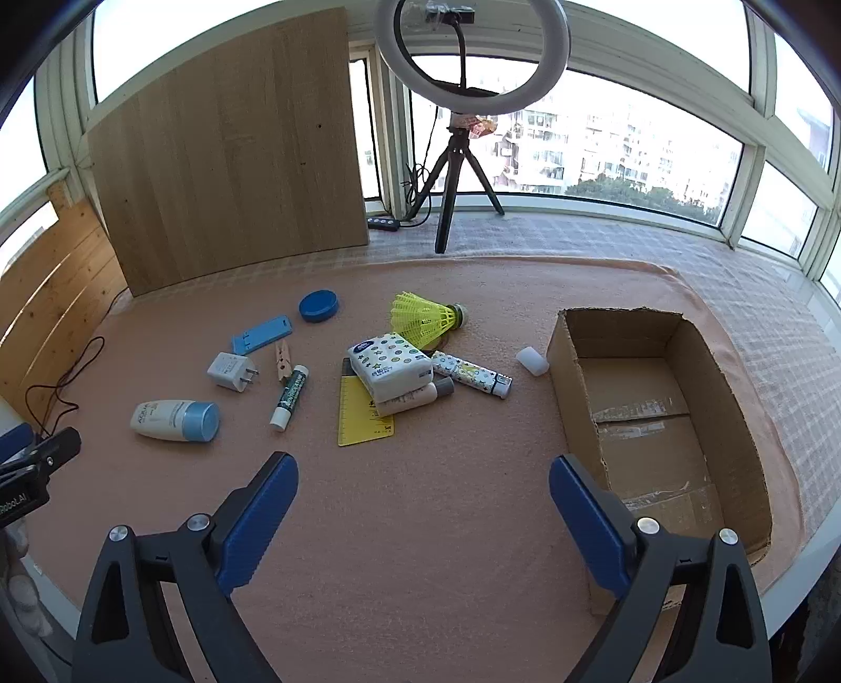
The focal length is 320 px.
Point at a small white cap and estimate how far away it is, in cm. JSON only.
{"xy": [532, 360], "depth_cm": 30.4}
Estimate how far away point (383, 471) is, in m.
0.25
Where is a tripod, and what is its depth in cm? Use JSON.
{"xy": [457, 158], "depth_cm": 40.7}
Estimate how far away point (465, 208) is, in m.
0.55
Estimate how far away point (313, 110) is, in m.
0.33
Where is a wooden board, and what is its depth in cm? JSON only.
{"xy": [231, 153], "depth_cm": 35.4}
